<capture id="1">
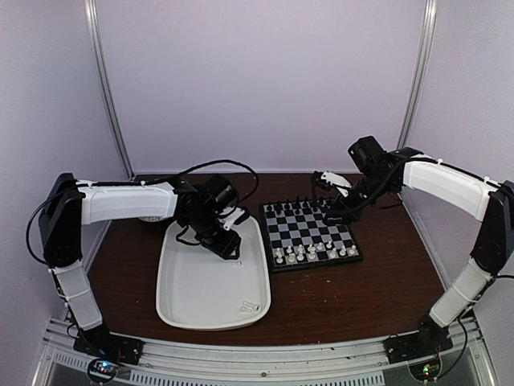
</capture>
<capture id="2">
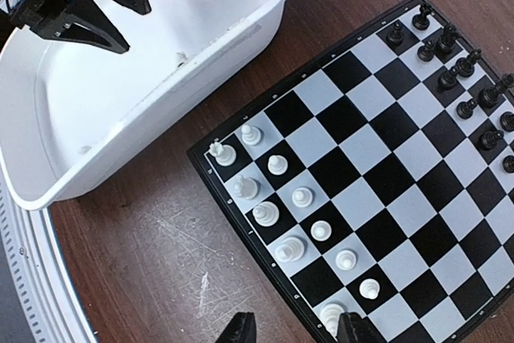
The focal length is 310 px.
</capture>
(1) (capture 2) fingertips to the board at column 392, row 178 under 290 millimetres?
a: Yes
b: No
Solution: a: Yes
